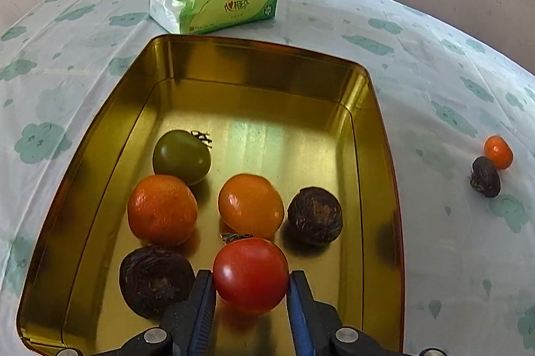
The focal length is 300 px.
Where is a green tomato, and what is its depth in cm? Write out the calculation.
Location: (179, 155)
Edge pixels: (155, 146), (210, 166)
Apparent size = √((210 - 155)² + (166 - 146)²) = 59 px
Physical size ≈ 3.6 cm
Depth = focal length · physical size / apparent size = 300 · 3.6 / 59 = 18.3 cm
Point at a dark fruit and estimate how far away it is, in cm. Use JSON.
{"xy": [155, 276], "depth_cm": 13.8}
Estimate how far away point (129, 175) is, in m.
0.20
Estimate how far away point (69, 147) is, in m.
0.20
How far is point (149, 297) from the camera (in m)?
0.13
